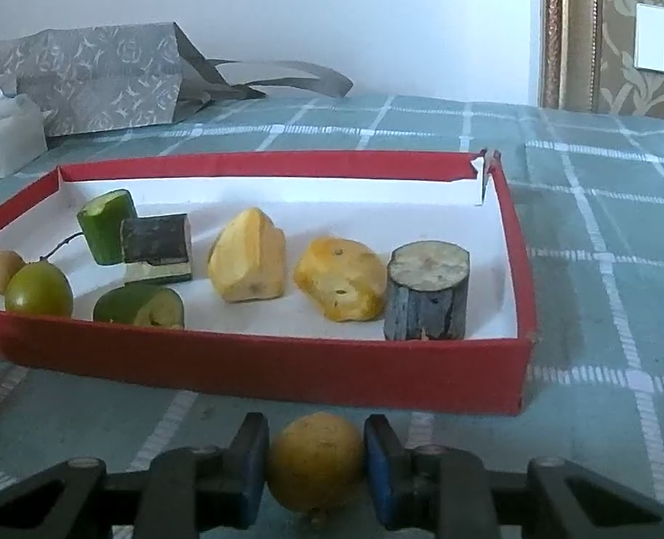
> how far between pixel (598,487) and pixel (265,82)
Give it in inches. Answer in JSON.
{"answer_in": 26.3}
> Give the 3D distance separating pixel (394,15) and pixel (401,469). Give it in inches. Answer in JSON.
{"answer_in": 30.7}
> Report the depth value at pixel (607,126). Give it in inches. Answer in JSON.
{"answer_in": 20.8}
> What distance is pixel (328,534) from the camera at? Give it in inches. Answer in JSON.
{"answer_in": 5.8}
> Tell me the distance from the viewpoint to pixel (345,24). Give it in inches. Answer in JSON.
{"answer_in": 30.4}
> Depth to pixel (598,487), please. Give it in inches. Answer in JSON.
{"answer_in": 2.9}
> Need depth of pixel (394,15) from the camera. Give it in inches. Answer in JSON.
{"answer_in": 29.5}
